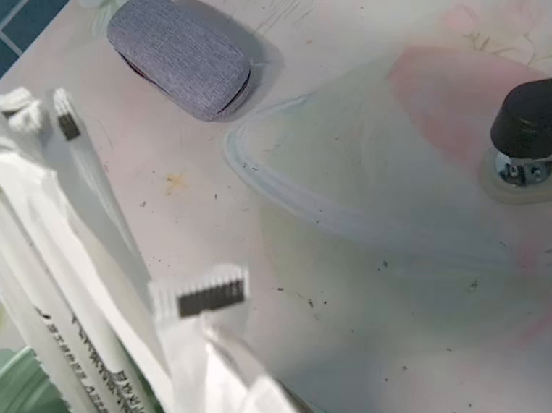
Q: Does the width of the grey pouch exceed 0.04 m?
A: Yes
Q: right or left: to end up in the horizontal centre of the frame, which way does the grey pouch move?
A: Right
